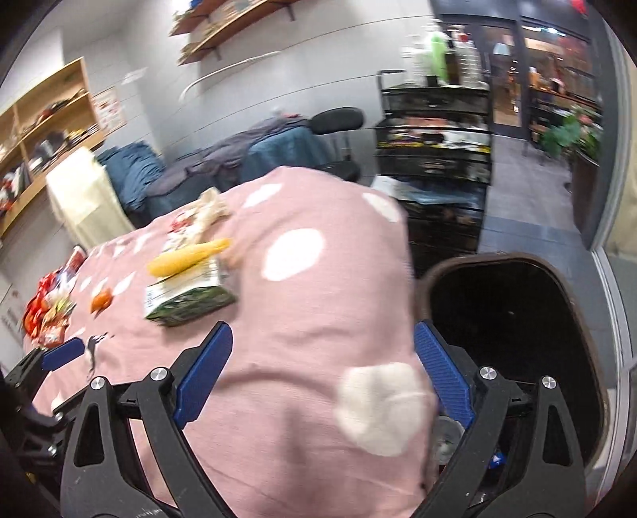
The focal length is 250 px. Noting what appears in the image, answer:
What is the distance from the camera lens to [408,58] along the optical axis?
2.020ft

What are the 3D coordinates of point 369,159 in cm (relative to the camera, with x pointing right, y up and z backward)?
(25.8, 55.1, -128.5)

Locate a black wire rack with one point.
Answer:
(434, 132)

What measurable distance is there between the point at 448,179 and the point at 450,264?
0.415 metres

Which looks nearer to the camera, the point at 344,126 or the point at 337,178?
the point at 337,178

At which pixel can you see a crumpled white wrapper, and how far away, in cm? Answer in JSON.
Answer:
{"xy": [207, 209], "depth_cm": 34.7}

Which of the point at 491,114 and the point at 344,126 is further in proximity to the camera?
the point at 344,126

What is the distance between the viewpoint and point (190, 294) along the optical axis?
0.236 metres

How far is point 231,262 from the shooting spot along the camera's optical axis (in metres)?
0.297

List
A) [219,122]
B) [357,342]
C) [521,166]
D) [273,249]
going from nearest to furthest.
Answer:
[357,342] → [273,249] → [219,122] → [521,166]

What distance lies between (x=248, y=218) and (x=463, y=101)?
67.8 cm

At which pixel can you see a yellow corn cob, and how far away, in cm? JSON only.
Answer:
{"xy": [187, 255], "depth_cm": 24.9}

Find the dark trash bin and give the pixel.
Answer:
(589, 359)

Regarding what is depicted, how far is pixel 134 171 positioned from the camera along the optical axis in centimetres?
155.7

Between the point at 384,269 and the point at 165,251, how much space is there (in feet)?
1.126

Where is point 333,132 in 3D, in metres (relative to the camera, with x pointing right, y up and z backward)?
(0.054, 0.667, -1.192)

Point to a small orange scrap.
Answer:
[102, 305]

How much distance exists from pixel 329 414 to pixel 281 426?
0.030 meters

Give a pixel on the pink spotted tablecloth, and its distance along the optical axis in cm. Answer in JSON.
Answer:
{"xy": [303, 319], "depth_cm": 18.3}

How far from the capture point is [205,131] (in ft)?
5.850

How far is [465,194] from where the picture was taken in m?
0.655

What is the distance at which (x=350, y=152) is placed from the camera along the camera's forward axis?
1.265 meters

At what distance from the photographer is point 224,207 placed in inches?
14.72
